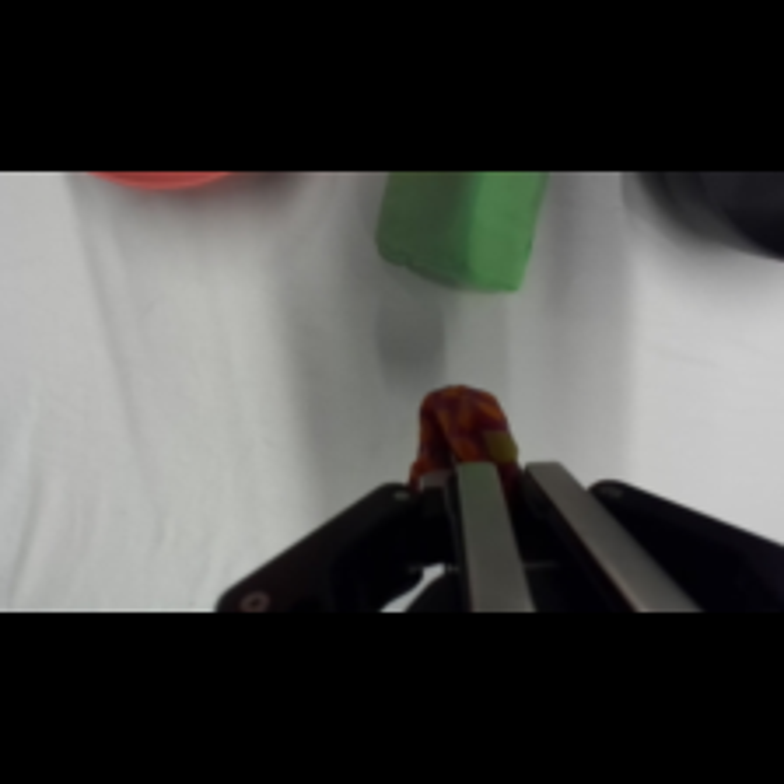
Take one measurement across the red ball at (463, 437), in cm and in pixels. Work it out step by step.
Real size: about 2.9 cm
Opposite edges: (421, 437), (509, 437)
Size in pixels = 509 - 421 = 88 px
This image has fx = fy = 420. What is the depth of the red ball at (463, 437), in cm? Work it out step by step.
Depth = focal length * real size / size in pixels = 420 * 2.9 / 88 = 13.8 cm
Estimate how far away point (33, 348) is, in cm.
28.6
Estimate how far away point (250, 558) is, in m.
0.331
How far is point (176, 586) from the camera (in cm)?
33.3
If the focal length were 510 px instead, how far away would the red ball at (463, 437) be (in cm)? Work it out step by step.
Depth = focal length * real size / size in pixels = 510 * 2.9 / 88 = 16.8 cm
